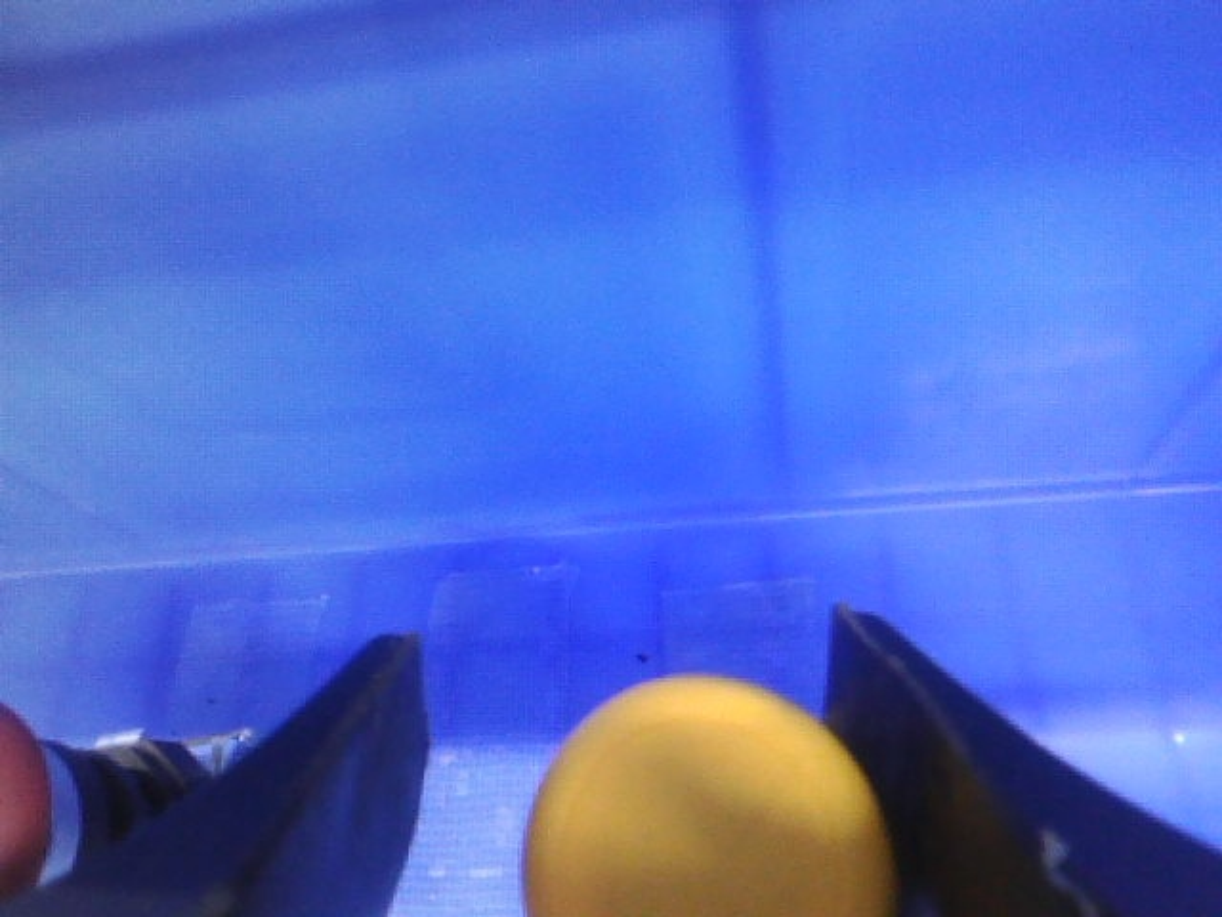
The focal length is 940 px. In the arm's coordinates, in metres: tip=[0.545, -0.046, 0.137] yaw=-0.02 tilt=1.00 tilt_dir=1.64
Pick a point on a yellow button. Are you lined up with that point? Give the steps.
Yellow button: at (707, 803)
Spot straight below the gripper: (629, 694)
Gap right in the picture ≈ 0.009 m
Gap up in the picture ≈ -0.016 m
Picture right, in the arm's axes = (cos(yaw), sin(yaw)) = (cos(-0.02), sin(-0.02)) = (1.000, -0.020)
Picture up, in the arm's axes = (-sin(yaw), cos(yaw)) = (0.020, 1.000)
Move = gap right × picture right + gap up × picture up = 0.009 × (1.000, -0.020) + (-0.016) × (0.020, 1.000) = (0.009, -0.016) m
Target = tip + move = (0.545, -0.046) + (0.009, -0.016) = (0.554, -0.062) m
Length of the move = √(0.009² + (-0.016)²) = 0.018 m
Lined up (within 0.02 m)? 0.018 < 0.02, so yes
